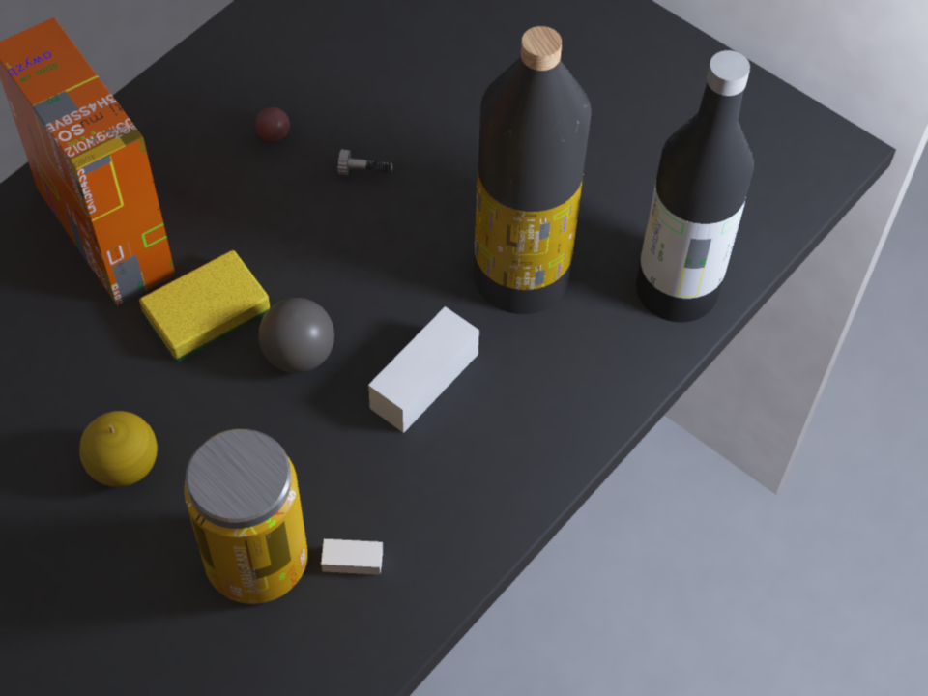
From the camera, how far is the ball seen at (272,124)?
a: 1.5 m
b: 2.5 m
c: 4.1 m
a
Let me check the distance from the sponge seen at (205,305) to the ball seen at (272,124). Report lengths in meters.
0.2 m
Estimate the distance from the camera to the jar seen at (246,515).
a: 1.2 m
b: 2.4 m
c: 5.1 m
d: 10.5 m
a
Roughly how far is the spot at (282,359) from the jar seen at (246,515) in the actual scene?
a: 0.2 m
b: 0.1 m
a
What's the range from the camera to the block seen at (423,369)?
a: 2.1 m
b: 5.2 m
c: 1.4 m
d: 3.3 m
c
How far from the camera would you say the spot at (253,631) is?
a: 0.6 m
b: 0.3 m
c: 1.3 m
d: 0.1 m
c
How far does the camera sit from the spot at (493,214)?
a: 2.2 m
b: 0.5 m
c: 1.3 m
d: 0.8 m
c
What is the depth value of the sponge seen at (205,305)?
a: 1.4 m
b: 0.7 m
a
